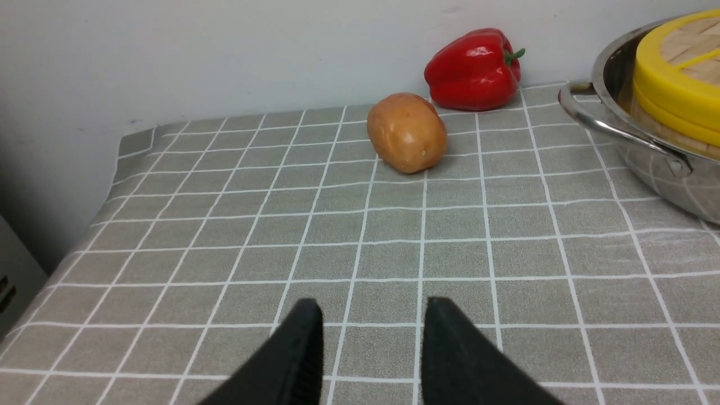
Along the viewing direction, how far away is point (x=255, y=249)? I'd estimate 0.392 metres.
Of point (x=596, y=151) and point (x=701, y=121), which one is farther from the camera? Point (x=596, y=151) sits farther back.
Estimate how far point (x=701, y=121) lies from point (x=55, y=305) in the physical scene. That's roughly 0.449 metres.
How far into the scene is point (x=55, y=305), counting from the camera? Around 0.376 metres.
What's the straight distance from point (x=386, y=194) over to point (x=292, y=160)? Around 0.116 metres.
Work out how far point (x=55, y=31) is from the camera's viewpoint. Point (x=55, y=31) sits about 0.551 metres away.
